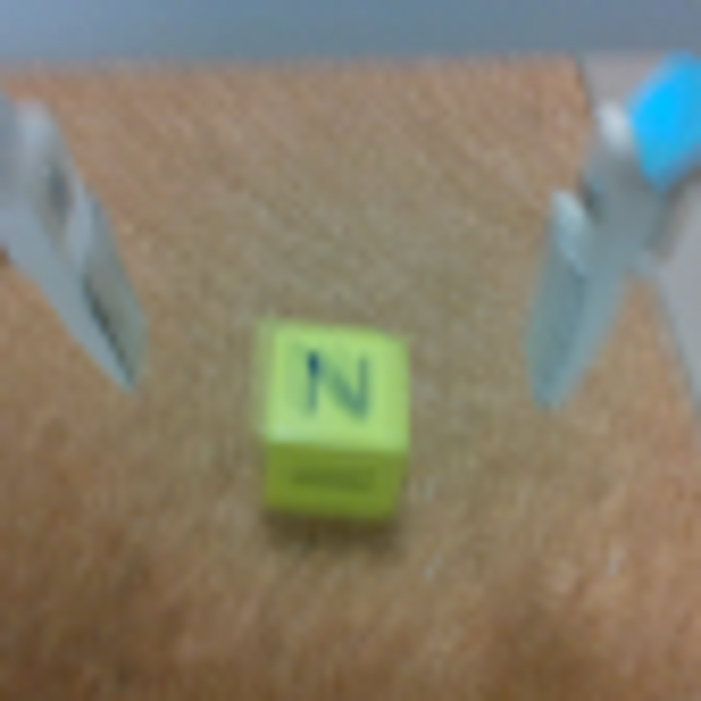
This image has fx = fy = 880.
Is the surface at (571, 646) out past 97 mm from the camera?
yes
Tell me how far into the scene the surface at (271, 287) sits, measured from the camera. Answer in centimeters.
26.7 cm
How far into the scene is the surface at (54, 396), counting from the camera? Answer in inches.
9.3 in
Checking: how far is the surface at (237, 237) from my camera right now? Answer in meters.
0.278 m
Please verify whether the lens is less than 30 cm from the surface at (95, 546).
yes
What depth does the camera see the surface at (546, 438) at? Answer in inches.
9.6 in
